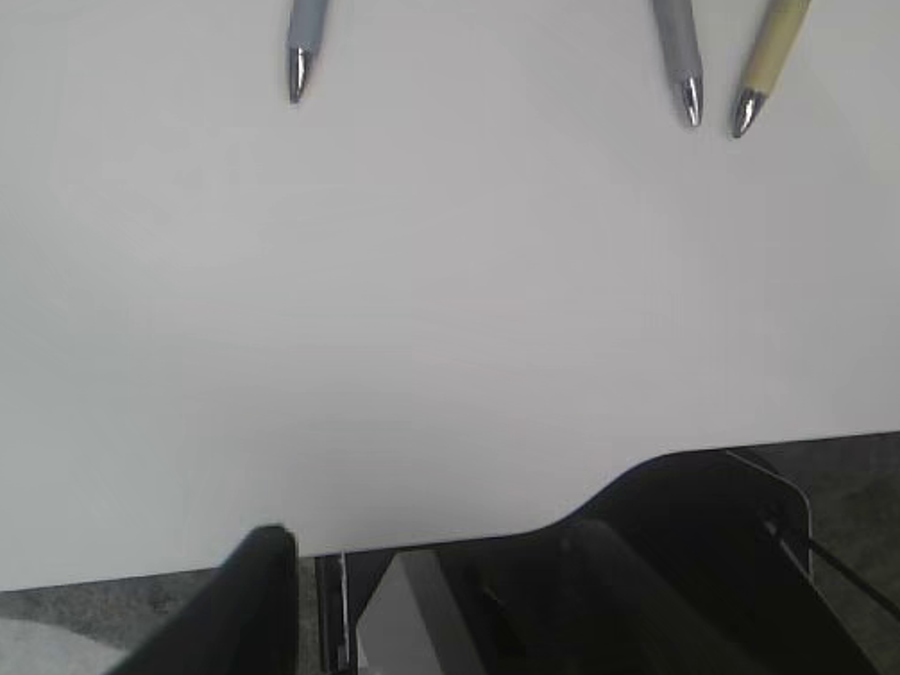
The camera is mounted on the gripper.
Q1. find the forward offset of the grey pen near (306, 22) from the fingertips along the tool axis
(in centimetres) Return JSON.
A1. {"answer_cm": 20.9}

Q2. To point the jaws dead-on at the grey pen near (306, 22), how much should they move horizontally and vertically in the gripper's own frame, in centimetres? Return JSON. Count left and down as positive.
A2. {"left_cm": 3.9, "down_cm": -7.1}

